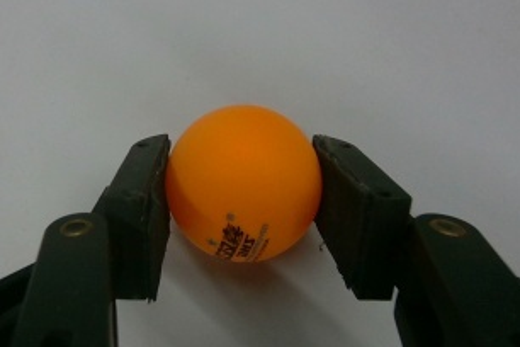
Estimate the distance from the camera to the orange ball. 2.7 inches
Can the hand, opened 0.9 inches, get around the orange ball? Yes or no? No
